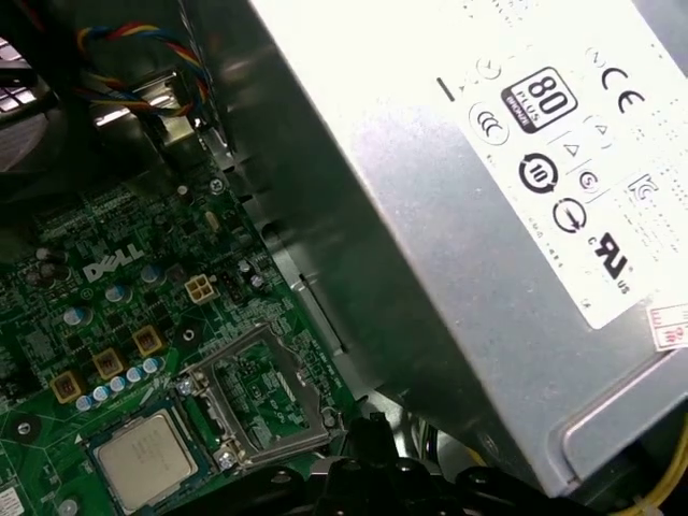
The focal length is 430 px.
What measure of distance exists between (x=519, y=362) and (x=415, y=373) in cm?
3.8

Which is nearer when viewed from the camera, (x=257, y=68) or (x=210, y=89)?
(x=257, y=68)

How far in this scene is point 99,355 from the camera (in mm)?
179

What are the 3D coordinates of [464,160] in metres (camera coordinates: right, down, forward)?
(0.019, -0.016, 0.067)

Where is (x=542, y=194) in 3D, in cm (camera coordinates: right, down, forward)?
(3.1, -1.1, 6.7)

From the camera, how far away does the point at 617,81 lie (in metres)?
0.07

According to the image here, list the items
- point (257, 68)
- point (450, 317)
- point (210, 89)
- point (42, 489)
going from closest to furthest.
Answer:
point (450, 317) → point (257, 68) → point (210, 89) → point (42, 489)

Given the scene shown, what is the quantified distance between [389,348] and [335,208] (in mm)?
44

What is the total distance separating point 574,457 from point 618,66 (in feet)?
0.21

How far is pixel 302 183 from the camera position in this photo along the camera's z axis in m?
0.10

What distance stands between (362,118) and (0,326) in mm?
198

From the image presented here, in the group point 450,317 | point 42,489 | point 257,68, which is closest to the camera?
point 450,317

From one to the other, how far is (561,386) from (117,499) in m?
0.18

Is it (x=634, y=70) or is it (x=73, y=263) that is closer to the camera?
(x=634, y=70)

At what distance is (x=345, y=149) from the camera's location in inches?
2.56

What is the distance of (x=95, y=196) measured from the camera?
19.7 centimetres

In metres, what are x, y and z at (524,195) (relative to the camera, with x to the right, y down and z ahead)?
(0.028, -0.011, 0.067)

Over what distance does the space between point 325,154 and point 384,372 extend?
0.282 feet

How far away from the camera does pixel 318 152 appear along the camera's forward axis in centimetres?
7.5

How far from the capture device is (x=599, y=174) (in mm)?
69

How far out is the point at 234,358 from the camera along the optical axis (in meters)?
0.19

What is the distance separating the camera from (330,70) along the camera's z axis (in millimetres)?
67

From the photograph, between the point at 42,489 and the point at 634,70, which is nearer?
the point at 634,70
